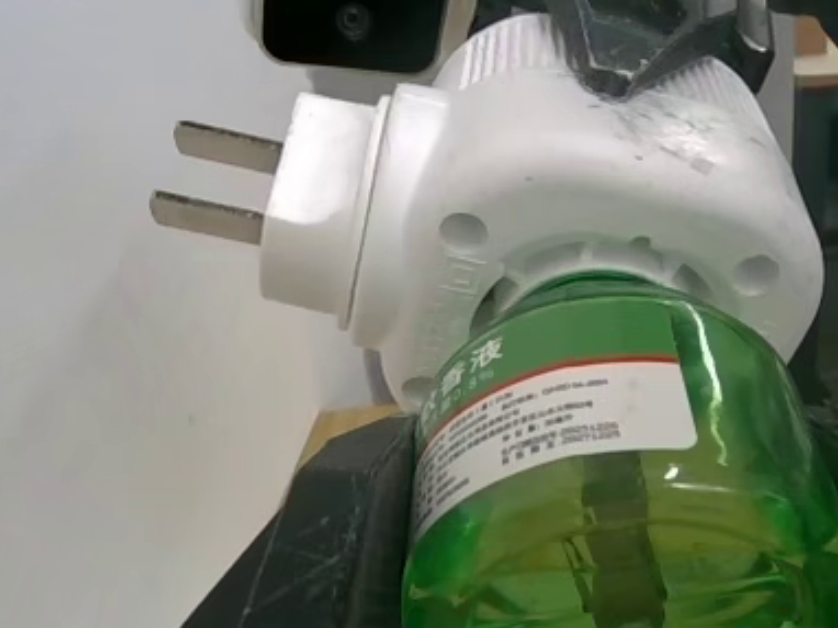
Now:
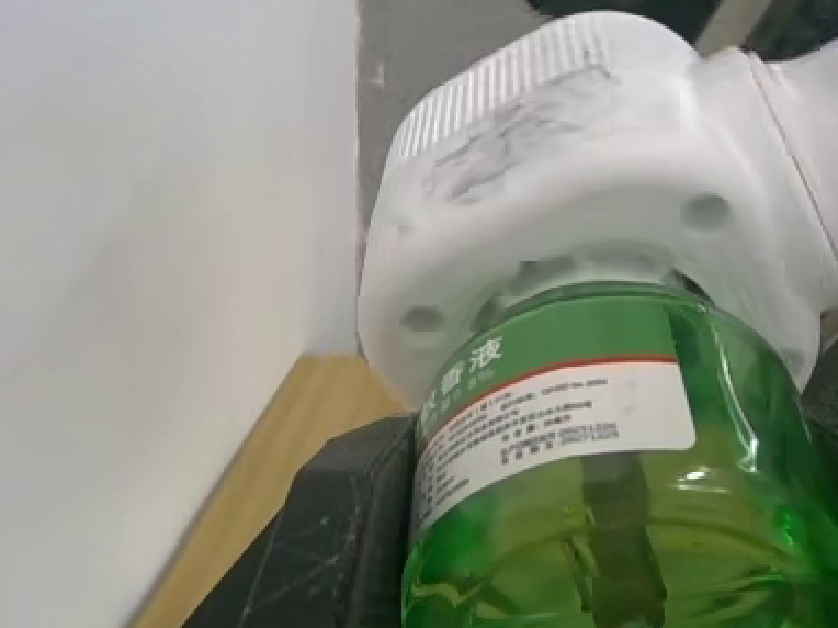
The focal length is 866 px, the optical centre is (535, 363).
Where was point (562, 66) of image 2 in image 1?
moved
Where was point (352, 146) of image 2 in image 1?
hidden
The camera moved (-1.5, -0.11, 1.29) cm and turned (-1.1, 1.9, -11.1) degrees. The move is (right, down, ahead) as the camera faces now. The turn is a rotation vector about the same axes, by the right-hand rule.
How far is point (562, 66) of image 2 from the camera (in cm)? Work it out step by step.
Same point in image 1: it moved, so can't triangulate
Depth ≈ 10.3 cm
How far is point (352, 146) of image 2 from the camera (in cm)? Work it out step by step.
Same point in image 1: hidden, so can't triangulate
Depth ≈ 61.8 cm
